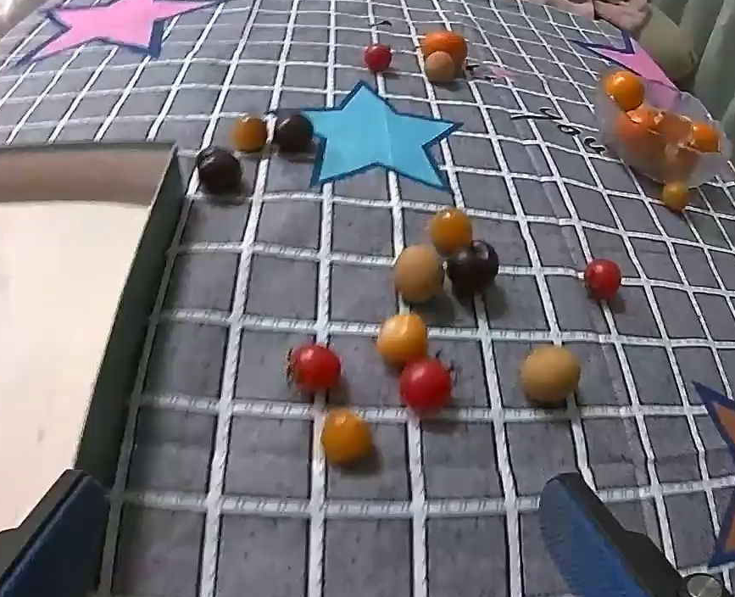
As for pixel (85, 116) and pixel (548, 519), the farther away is pixel (85, 116).
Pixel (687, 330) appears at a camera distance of 272mm.
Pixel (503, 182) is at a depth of 326mm.
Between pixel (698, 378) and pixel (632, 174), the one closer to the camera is pixel (698, 378).
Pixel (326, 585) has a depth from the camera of 168mm.
